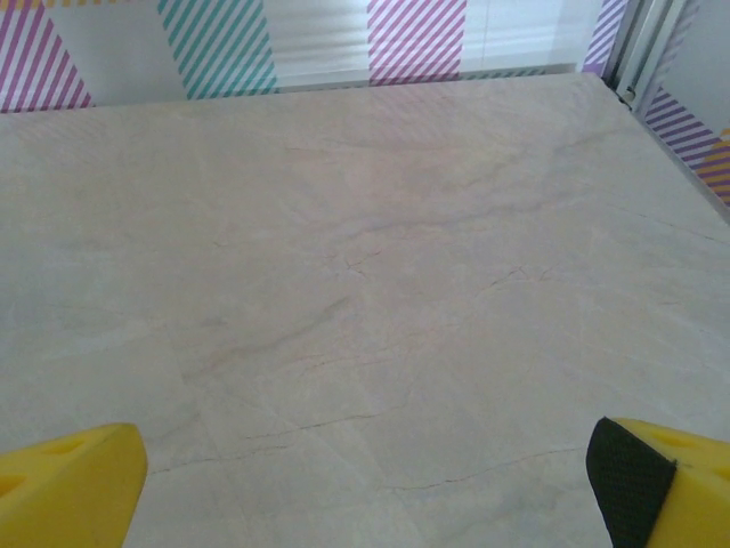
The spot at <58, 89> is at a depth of 41 cm.
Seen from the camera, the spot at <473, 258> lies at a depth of 27 cm.
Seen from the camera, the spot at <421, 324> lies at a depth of 24 cm.
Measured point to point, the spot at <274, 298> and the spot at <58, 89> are 33 cm apart.
